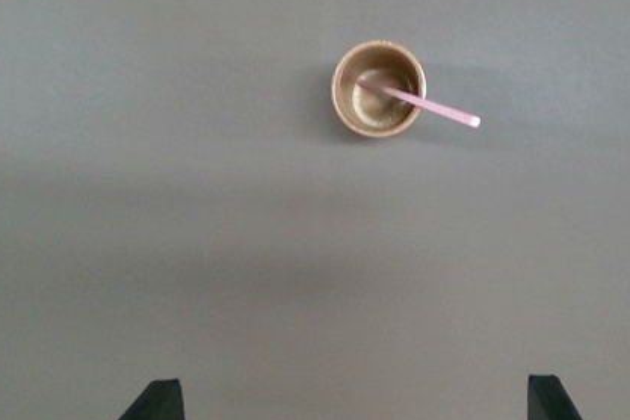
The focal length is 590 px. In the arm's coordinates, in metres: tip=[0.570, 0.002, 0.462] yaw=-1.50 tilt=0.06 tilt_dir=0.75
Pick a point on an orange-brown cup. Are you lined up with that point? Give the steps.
Orange-brown cup: at (369, 112)
Going straight down, the gripper lands at: (398, 200)
Gap right in the image ≈ -0.026 m
Gap up in the image ≈ 0.093 m
Image right, in the arm's axes = (cos(yaw), sin(yaw)) = (cos(-1.50), sin(-1.50)) = (0.071, -0.997)
Image up, in the arm's axes = (-sin(yaw), cos(yaw)) = (0.997, 0.071)
Move = gap right × image right + gap up × image up = -0.026 × (0.071, -0.997) + 0.093 × (0.997, 0.071) = (0.091, 0.033) m
Goal = tip + move = (0.570, 0.002) + (0.091, 0.033) = (0.661, 0.035) m
Length of the move = √(0.091² + 0.033²) = 0.097 m
Lined up (within 0.02 m)? 0.097 ≥ 0.02, so no
